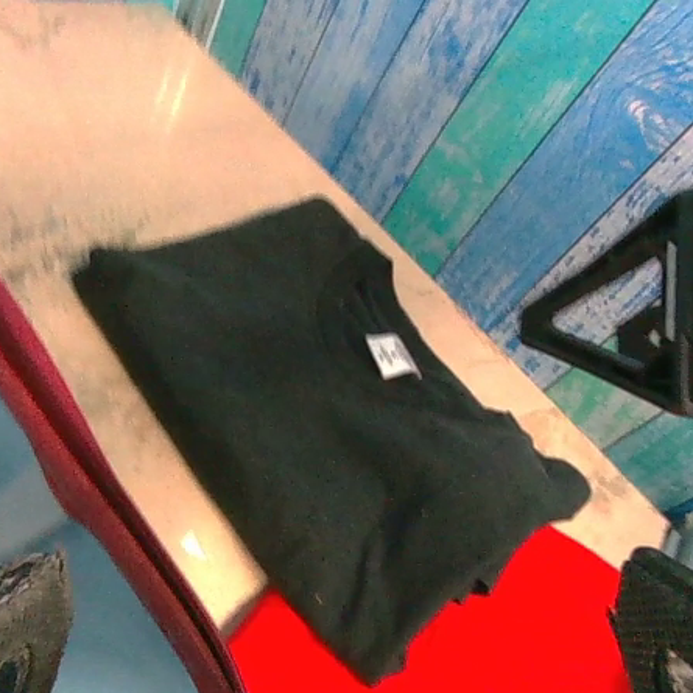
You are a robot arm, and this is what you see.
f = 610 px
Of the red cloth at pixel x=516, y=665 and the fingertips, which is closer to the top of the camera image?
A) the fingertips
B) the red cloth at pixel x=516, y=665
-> A)
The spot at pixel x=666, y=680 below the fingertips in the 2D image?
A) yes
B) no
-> A)
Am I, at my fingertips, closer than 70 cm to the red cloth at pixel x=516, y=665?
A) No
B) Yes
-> B)
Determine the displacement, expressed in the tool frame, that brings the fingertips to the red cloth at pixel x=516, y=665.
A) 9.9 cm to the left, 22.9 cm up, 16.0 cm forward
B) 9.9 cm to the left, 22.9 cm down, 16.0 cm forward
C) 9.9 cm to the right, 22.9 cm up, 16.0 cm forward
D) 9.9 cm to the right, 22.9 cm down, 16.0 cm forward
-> D)
